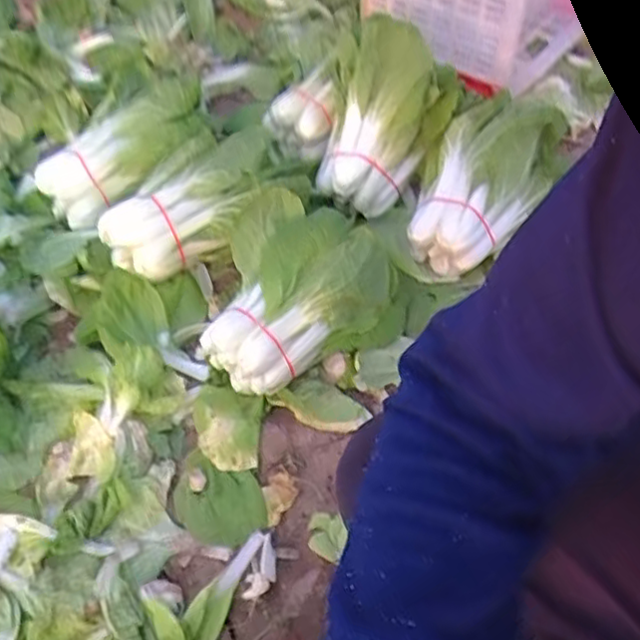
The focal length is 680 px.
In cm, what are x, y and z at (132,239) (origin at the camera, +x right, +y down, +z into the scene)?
(-24.6, -10.5, 88.8)

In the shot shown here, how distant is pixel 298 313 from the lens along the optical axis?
2.634 feet

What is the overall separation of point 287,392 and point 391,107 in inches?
16.84

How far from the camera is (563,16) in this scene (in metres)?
1.346

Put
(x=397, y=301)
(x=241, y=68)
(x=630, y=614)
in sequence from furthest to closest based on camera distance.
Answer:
(x=241, y=68)
(x=397, y=301)
(x=630, y=614)

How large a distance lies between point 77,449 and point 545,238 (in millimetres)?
649

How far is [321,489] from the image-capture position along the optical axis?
78.0 centimetres

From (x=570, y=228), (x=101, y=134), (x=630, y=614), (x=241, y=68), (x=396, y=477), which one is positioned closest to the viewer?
(x=570, y=228)

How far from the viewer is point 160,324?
0.890 meters

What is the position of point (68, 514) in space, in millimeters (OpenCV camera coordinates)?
(-275, 213, 737)

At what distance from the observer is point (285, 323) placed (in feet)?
2.618

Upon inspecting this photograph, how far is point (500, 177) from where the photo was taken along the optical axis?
894 millimetres

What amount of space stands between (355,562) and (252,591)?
0.408 meters

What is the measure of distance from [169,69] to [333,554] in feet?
3.074

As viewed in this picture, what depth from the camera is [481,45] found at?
1.149 m

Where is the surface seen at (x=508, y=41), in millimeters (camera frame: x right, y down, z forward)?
(306, -451, 1103)

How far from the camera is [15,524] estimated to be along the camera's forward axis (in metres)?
0.739

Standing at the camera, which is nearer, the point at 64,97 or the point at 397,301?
the point at 397,301

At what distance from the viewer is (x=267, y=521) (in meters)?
0.752

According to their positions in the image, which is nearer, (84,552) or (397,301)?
(84,552)

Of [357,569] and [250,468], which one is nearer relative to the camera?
[357,569]

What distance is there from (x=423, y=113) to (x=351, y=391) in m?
0.424

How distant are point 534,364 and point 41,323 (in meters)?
0.779
